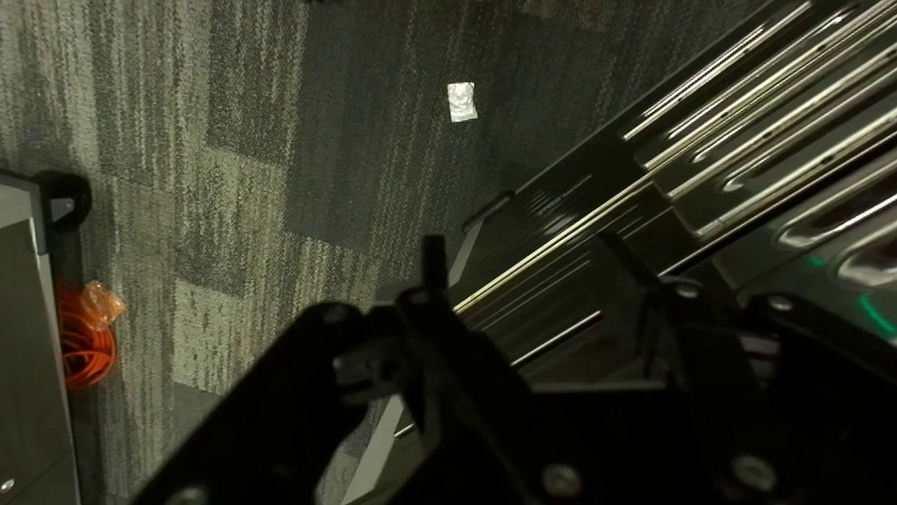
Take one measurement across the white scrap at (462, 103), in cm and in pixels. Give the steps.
Physical size ≈ 6.5 cm
Opposite edges: (460, 82), (464, 121)
Size in the image = sqrt((464 - 460)^2 + (121 - 82)^2) = 39 px
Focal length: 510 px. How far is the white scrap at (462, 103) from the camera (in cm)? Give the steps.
Distance = focal length * physical size / size in the image = 510 * 6.5 / 39 = 85.0 cm
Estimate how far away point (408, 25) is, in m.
0.876
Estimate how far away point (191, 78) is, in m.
0.999
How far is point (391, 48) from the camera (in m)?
0.894
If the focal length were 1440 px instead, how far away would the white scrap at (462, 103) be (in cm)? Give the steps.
Distance = focal length * physical size / size in the image = 1440 * 6.5 / 39 = 240.0 cm
